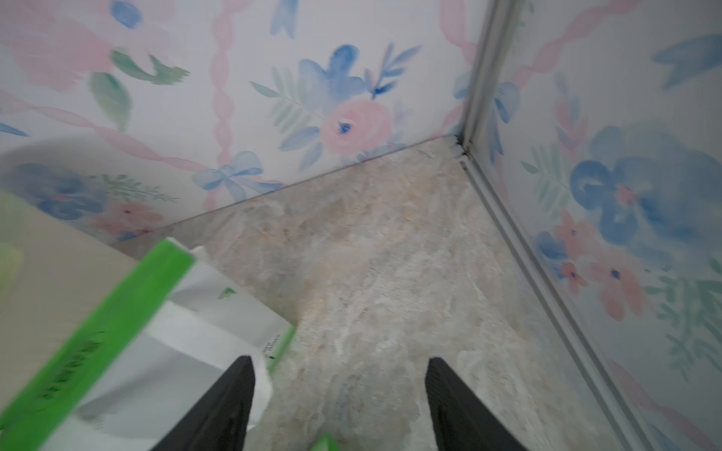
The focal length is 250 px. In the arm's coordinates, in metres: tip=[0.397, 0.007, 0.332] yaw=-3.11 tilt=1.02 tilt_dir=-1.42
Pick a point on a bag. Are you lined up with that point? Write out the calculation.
Bag: at (117, 332)
Spot straight below the gripper: (387, 384)
Error right in the image ≈ -0.181 m
Error up in the image ≈ 0.026 m
Image right, in the arm's axes = (cos(yaw), sin(yaw)) = (cos(-3.11), sin(-3.11)) = (-1.000, -0.032)
Image up, in the arm's axes = (-sin(yaw), cos(yaw)) = (0.032, -1.000)
Move = error right × image right + error up × image up = -0.181 × (-1.000, -0.032) + 0.026 × (0.032, -1.000) = (0.182, -0.020) m
Target = tip + move = (0.397, 0.007) + (0.182, -0.020) = (0.579, -0.013) m
Length of the move = √(0.182² + (-0.020)²) = 0.183 m
Lined up (within 0.02 m)? 0.183 ≥ 0.02, so no
